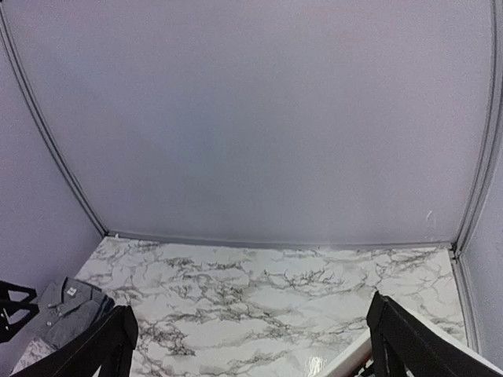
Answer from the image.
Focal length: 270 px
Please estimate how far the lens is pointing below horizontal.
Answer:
~33°
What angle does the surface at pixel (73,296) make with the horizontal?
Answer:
~3°
